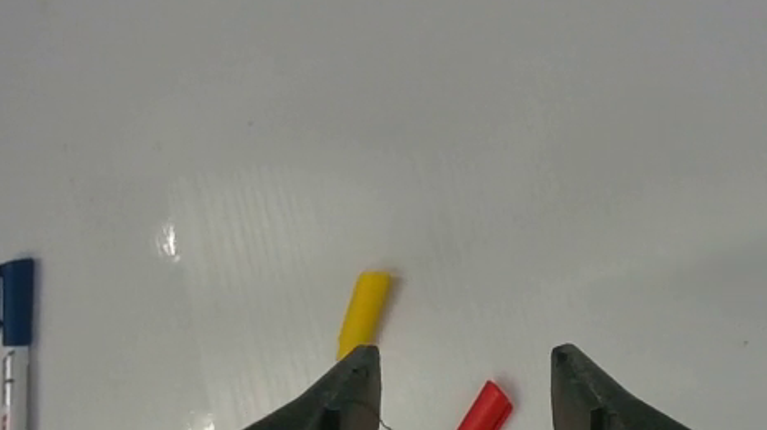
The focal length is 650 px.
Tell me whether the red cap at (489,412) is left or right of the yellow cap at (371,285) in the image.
Right
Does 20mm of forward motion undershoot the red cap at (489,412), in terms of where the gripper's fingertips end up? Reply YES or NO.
YES
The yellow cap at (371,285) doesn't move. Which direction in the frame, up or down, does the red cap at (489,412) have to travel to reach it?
Up
